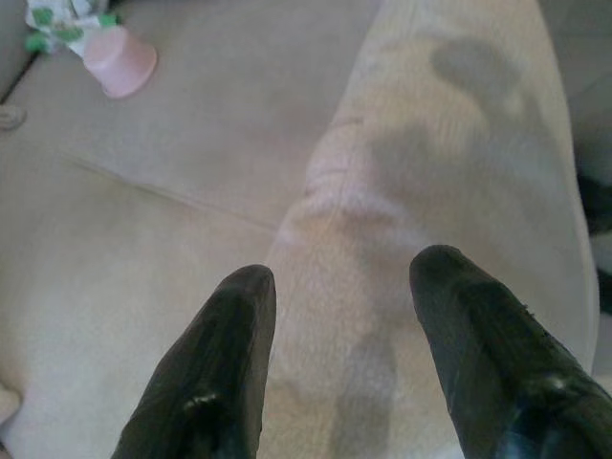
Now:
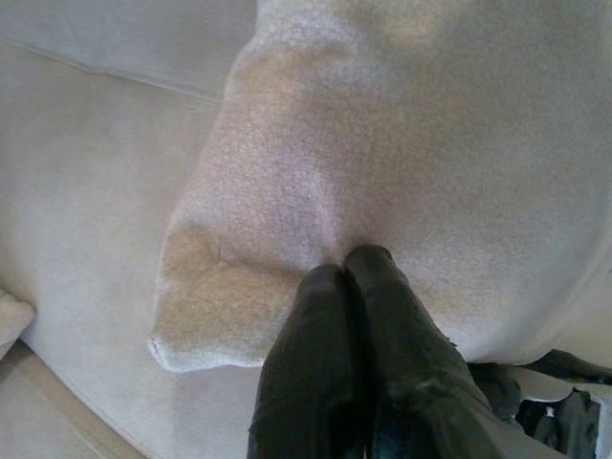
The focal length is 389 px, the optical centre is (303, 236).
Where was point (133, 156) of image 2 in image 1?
[150, 258]
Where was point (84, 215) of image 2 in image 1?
[94, 308]
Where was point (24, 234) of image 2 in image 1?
[30, 322]
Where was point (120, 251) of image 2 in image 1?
[122, 344]
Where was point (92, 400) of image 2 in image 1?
out of view
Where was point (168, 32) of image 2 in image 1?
[197, 161]
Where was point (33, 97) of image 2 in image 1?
[69, 200]
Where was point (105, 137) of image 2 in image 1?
[127, 239]
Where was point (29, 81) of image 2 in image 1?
[68, 187]
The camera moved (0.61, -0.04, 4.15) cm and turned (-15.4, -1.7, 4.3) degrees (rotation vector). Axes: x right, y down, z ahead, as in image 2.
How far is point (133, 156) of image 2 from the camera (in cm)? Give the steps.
Same point in image 1: (150, 258)
Lens distortion: small
Corrected for the turn = (150, 258) rotated by (15.4, 1.7, -4.3) degrees = (159, 164)
Disparity in x = 159 - 133 = 26 px
Pixels from centre = 159 - 303 = -144 px
Depth = (focal length * move right - pixels from centre * move ahead) / disparity = (389 * 0.61 - (-144) * 4.15) / 26 = (237.29 - (-597.6)) / 26 = 834.89 / 26 = 32.1 cm
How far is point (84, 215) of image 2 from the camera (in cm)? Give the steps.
Same point in image 1: (94, 308)
Lens distortion: small
Corrected for the turn = (94, 308) rotated by (15.4, 1.7, -4.3) degrees = (114, 217)
Disparity in x = 114 - 84 = 30 px
Pixels from centre = 114 - 303 = -189 px
Depth = (focal length * move right - pixels from centre * move ahead) / disparity = (389 * 0.61 - (-189) * 4.15) / 30 = (237.29 - (-784.35)) / 30 = 1021.64 / 30 = 34.1 cm
